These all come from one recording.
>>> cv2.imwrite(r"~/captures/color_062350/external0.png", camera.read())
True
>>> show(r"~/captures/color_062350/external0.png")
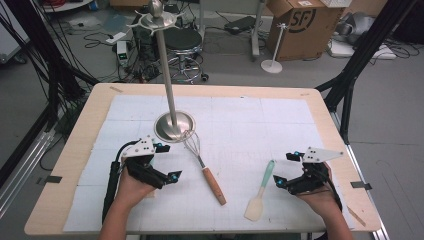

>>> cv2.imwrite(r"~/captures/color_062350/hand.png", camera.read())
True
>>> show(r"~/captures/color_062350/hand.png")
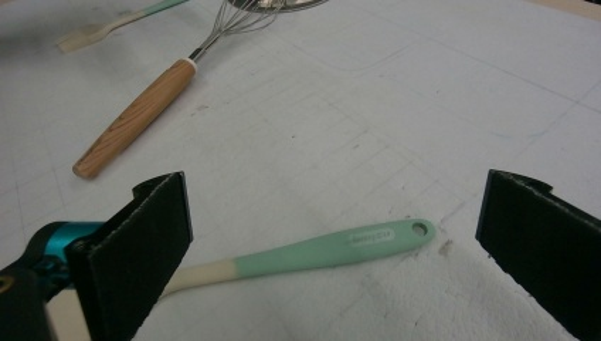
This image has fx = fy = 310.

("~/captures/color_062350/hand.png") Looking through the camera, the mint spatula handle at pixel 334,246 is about 6.1 inches away.
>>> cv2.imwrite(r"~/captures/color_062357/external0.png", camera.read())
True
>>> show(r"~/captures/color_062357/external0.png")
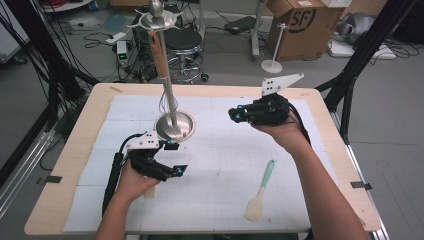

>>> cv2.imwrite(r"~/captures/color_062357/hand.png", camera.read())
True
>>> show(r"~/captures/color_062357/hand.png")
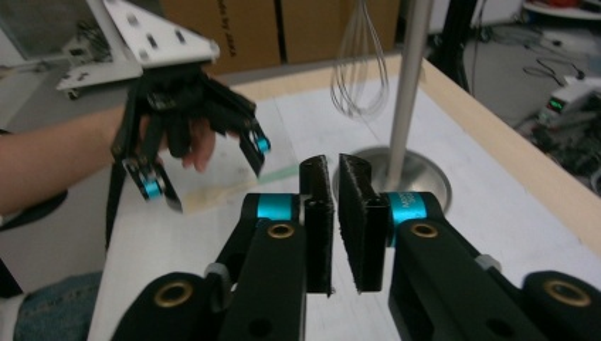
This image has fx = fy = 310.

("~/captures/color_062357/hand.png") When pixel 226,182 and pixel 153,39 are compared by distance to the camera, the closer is pixel 153,39.
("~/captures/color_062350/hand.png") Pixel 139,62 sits 11.9 inches from the camera.
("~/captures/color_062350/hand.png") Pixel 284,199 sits 7.3 inches from the camera.
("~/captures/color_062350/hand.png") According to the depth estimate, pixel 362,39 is 11.7 inches from the camera.
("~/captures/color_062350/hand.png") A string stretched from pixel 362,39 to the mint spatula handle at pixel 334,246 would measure 8.8 inches.
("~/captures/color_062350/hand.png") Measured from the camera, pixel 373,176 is 7.5 inches away.
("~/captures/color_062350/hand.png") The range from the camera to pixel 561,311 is 2.6 inches.
